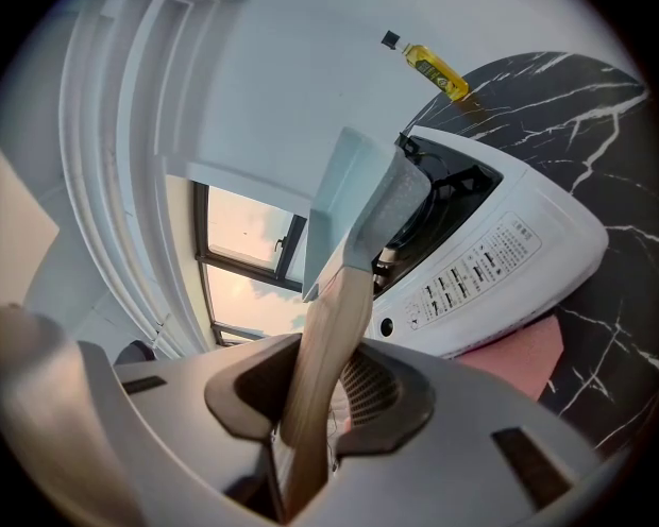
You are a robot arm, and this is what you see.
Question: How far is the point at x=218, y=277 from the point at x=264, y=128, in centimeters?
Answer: 172.0 cm

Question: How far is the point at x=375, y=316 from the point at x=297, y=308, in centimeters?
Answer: 204.7 cm

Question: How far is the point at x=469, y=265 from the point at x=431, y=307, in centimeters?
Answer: 5.3 cm

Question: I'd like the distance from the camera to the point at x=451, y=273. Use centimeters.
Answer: 12.8 cm

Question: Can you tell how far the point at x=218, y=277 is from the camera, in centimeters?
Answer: 170.6 cm

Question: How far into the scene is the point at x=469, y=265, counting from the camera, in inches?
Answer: 4.4 in

